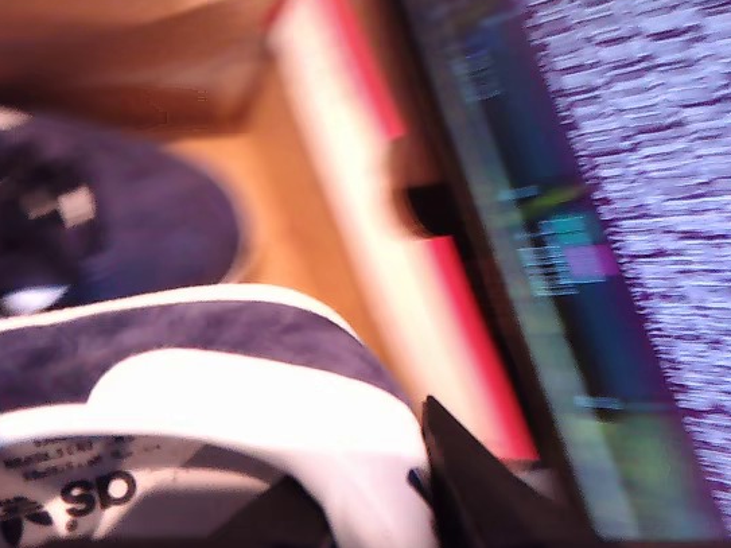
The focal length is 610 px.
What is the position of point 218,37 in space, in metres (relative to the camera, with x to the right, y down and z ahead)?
(-0.064, -0.104, 0.275)

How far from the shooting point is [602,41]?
19.9cm

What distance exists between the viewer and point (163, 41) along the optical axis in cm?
26.8

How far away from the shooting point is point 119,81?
28.4cm

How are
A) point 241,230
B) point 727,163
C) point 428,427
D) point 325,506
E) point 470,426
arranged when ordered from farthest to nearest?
point 241,230, point 470,426, point 727,163, point 428,427, point 325,506

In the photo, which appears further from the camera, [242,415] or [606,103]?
[606,103]

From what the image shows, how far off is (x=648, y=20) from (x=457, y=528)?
0.17 meters

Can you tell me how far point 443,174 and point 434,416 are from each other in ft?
0.47

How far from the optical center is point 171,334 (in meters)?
0.11

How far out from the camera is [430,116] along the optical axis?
0.25 m

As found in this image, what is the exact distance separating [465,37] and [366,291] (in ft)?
0.37

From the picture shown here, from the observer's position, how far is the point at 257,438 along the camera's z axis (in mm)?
101

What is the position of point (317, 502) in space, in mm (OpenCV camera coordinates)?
(-7, 32, 87)

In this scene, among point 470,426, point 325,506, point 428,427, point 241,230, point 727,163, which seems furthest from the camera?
point 241,230

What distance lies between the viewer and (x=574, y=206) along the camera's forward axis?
0.21 meters

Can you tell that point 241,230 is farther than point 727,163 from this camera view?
Yes

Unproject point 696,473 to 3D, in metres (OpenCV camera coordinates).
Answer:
(0.104, 0.063, 0.189)

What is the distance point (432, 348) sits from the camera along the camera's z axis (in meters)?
0.23

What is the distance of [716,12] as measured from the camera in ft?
0.56

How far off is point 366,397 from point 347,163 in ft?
0.56

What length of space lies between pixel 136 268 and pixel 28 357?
12.6 centimetres

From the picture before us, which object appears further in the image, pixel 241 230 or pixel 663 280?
pixel 241 230

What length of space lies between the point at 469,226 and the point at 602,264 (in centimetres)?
5.2
